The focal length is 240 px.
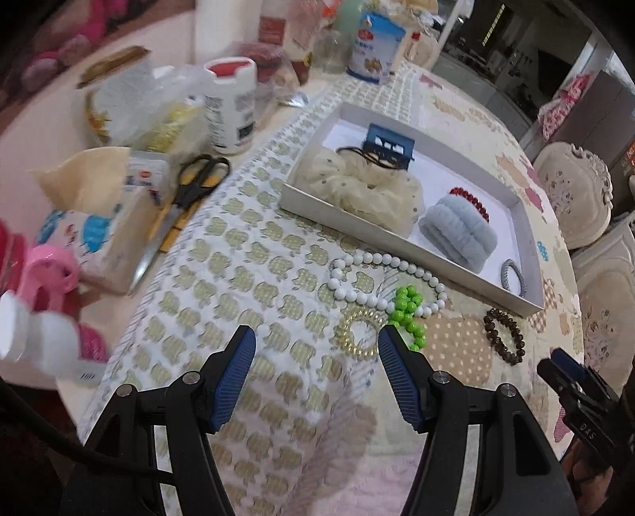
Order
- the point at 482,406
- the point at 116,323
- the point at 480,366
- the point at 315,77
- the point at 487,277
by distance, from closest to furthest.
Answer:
1. the point at 482,406
2. the point at 116,323
3. the point at 480,366
4. the point at 487,277
5. the point at 315,77

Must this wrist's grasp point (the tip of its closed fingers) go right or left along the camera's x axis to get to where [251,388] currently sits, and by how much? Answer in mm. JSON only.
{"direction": "left", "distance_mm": 47}

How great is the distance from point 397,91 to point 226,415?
2.044 ft

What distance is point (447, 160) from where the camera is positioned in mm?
308

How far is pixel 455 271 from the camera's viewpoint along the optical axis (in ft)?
0.676

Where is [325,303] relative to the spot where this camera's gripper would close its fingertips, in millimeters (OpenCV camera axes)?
(6, -5, 63)

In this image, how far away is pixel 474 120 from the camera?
1.613 ft

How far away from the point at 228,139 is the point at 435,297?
27.1 cm

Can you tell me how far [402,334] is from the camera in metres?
0.192

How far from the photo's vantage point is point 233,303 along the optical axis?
7.03 inches

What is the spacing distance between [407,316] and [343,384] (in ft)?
0.251

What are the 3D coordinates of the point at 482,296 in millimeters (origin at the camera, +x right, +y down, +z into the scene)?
(184, 33, 227)

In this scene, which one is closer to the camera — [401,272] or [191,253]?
[191,253]

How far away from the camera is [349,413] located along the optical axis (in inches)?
6.23

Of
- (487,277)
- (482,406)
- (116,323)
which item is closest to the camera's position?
(482,406)

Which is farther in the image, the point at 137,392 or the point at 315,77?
the point at 315,77

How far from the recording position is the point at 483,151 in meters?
0.401

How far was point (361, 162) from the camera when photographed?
0.226m

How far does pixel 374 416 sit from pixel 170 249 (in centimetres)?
21.9

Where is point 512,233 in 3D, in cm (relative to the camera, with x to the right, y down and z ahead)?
(30.5, -5.2, 29.0)

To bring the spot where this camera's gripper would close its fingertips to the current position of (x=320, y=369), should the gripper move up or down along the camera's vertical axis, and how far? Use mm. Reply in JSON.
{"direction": "down", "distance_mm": 41}

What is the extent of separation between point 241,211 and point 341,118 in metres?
0.225

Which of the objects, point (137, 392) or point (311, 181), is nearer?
point (137, 392)

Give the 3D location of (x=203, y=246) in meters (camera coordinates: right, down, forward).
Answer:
(-0.096, -0.017, 0.189)

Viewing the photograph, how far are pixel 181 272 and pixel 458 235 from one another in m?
0.257

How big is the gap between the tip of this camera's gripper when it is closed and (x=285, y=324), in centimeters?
5.5

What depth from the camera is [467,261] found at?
215mm
